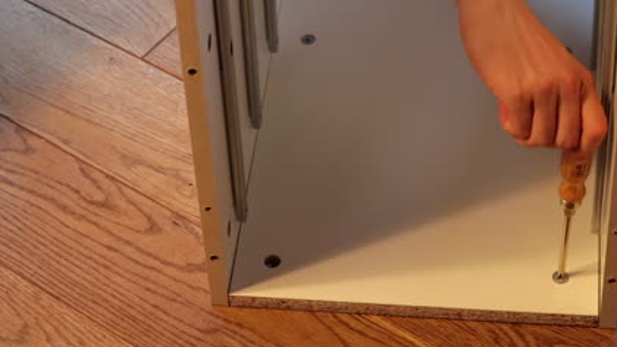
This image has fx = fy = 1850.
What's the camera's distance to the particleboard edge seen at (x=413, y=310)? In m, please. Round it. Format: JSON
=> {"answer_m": 1.6}
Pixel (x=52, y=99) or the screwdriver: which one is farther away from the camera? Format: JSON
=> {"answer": "pixel (x=52, y=99)"}
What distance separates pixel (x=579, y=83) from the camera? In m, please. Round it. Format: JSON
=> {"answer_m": 1.4}
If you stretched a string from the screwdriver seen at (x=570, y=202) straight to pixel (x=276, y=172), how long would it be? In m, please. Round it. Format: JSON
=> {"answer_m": 0.3}
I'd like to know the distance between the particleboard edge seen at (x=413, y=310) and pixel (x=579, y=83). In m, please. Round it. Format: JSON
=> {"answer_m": 0.3}
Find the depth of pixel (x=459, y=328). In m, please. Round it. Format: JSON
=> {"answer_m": 1.6}
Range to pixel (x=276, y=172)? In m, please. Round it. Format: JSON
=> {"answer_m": 1.7}
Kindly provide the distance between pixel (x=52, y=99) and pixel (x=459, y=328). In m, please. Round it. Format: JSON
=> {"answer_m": 0.5}
